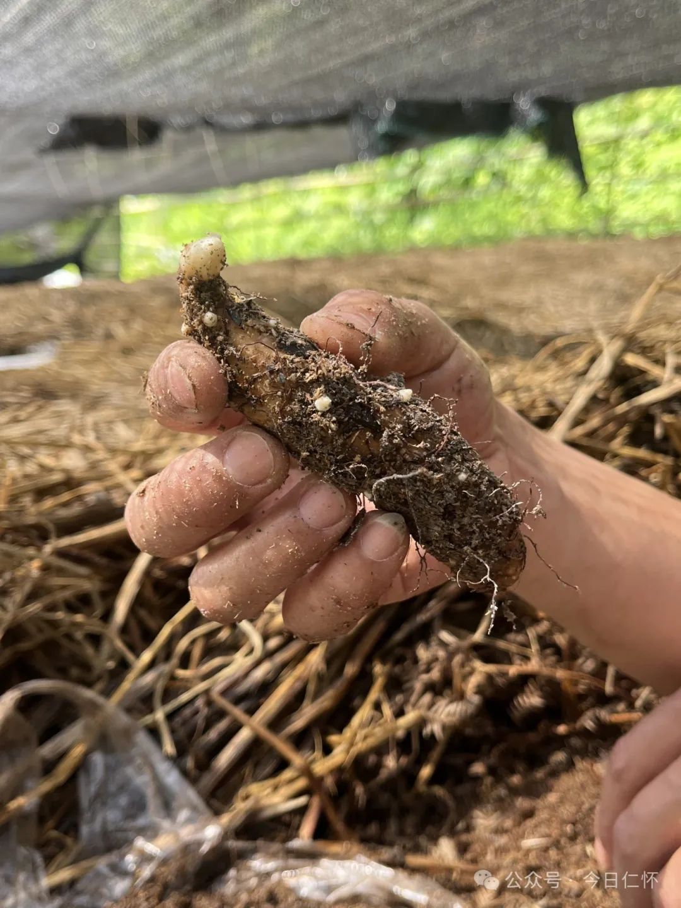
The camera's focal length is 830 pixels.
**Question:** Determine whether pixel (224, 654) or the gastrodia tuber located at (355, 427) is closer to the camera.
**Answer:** gastrodia tuber located at (355, 427)

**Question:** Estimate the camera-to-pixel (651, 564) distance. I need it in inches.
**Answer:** 10.0

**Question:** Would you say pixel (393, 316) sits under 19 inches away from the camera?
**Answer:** Yes.

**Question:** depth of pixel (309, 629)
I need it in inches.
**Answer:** 8.6

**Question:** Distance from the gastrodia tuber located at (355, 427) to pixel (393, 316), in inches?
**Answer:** 1.4

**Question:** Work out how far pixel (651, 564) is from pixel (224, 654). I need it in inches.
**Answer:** 6.0

